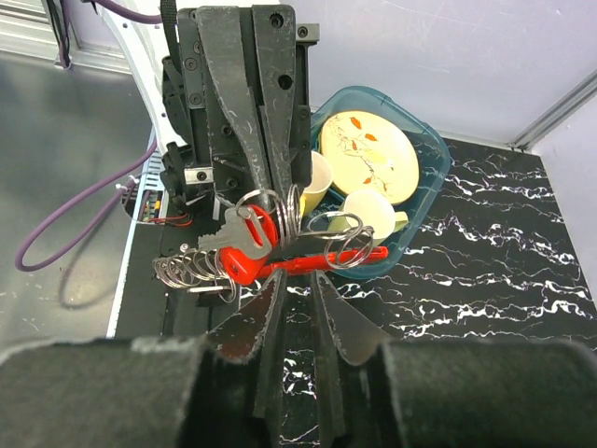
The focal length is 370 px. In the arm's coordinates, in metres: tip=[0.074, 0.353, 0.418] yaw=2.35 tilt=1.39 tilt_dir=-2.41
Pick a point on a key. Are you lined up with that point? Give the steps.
Key: pixel (241, 232)
Going straight down, the gripper lands at: (225, 384)
Offset right in the picture ≈ -0.023 m (measured in the arm's xy plane; from this camera angle, the point appears right of the landing spot)
Offset up in the picture ≈ 0.019 m
Picture right, in the arm's axes = (cos(yaw), sin(yaw)) = (cos(2.35), sin(2.35)) = (-0.703, 0.711)
Picture up, in the arm's axes = (-sin(yaw), cos(yaw)) = (-0.711, -0.703)
Move = offset right × picture right + offset up × picture up = -0.023 × (-0.703, 0.711) + 0.019 × (-0.711, -0.703) = (0.003, -0.030) m
New position = tip + move = (0.074, 0.353) + (0.003, -0.030) = (0.077, 0.323) m
Distance to move = √(0.003² + (-0.030)²) = 0.030 m
Lined up (within 0.02 m)? 0.030 ≥ 0.02, so no
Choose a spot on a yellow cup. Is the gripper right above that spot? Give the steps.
Yellow cup: pixel (322, 173)
Going straight down, the gripper lands at: (225, 384)
Offset right in the picture ≈ 0.110 m
Offset up in the picture ≈ 0.286 m
Picture right, in the arm's axes = (cos(yaw), sin(yaw)) = (cos(2.35), sin(2.35)) = (-0.703, 0.711)
Picture up, in the arm's axes = (-sin(yaw), cos(yaw)) = (-0.711, -0.703)
Move = offset right × picture right + offset up × picture up = 0.110 × (-0.703, 0.711) + 0.286 × (-0.711, -0.703) = (-0.281, -0.123) m
New position = tip + move = (0.074, 0.353) + (-0.281, -0.123) = (-0.207, 0.230) m
Distance to move = √((-0.281)² + (-0.123)²) = 0.307 m
Lined up (within 0.02 m)? 0.307 ≥ 0.02, so no
